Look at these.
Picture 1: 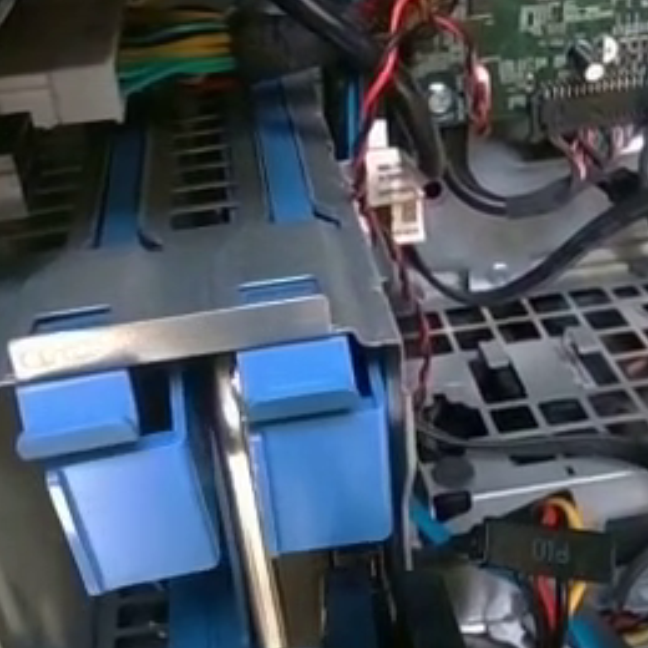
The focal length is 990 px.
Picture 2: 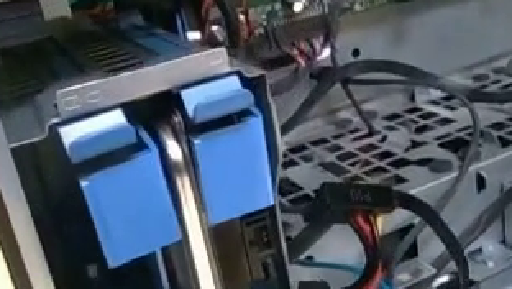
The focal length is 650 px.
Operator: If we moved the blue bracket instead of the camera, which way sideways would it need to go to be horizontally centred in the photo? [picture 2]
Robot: right
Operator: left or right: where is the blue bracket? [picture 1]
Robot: left
